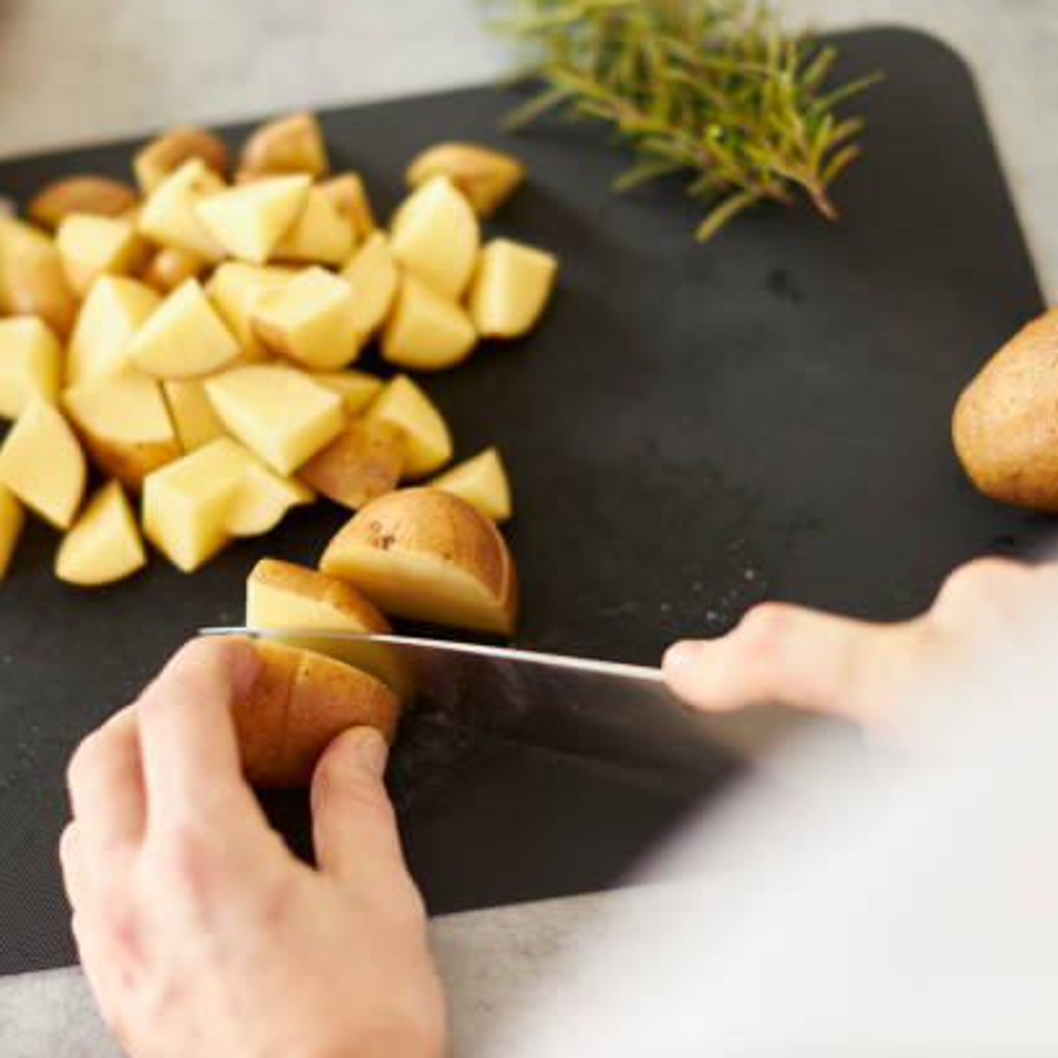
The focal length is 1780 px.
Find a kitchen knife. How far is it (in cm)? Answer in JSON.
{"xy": [551, 701], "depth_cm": 52.3}
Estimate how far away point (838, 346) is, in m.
0.59
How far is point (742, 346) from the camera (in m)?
0.59
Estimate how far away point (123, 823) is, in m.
0.47
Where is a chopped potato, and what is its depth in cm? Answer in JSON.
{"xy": [3, 364], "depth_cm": 58.0}
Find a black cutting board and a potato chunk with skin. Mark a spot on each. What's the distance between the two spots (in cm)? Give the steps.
Black cutting board: at (605, 538), depth ≈ 56.7 cm
Potato chunk with skin: at (429, 561), depth ≈ 51.9 cm
Offset across the image ≈ 5.7 cm
Depth offset = 56.7 − 51.9 = 4.8 cm
Distance = √(offset across the image² + depth offset²) = √(5.7² + 4.8²) = 7.5 cm
